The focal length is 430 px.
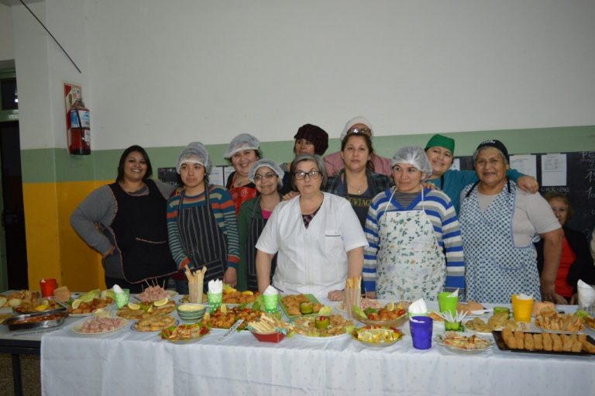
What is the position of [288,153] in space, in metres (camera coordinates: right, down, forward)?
(-0.11, -0.56, 5.37)

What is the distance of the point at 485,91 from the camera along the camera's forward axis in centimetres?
482

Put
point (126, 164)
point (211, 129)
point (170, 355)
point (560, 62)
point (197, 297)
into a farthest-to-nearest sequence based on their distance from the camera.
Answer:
point (211, 129), point (560, 62), point (126, 164), point (197, 297), point (170, 355)

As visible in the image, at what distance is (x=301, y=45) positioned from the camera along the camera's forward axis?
17.2ft

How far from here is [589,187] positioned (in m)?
4.63

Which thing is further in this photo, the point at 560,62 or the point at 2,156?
the point at 2,156

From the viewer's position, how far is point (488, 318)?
250cm

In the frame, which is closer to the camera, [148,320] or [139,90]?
[148,320]

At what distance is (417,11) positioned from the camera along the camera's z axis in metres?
4.93

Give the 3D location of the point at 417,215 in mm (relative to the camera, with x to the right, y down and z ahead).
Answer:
(856, 121, 3023)

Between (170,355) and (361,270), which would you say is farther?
(361,270)

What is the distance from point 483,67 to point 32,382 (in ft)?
19.1

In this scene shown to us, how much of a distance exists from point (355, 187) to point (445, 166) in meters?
0.80

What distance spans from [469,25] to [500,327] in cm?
374

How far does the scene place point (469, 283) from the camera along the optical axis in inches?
128

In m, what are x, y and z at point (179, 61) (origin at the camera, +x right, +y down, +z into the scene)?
(-1.56, -1.81, 5.63)

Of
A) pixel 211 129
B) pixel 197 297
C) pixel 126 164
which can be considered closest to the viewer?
pixel 197 297

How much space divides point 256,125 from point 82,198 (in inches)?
100

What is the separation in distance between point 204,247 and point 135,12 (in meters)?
3.86

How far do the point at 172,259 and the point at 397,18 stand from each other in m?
3.70

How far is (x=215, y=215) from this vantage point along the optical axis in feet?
12.0

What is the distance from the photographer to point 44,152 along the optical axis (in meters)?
5.22

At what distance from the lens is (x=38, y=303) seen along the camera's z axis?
3023 mm
